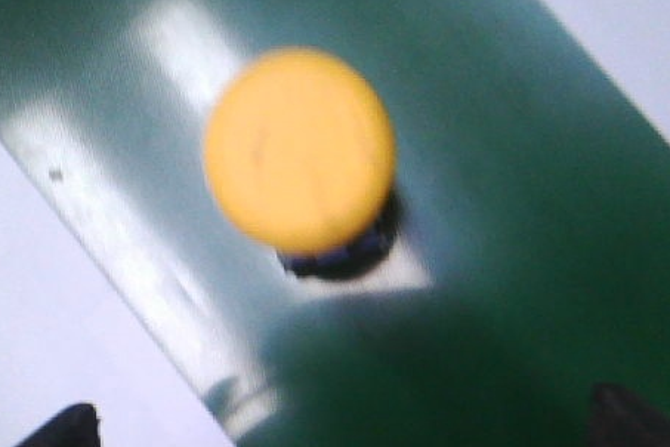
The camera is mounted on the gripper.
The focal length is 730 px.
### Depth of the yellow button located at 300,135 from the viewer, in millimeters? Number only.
137

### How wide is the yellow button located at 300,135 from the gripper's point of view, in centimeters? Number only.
3.8

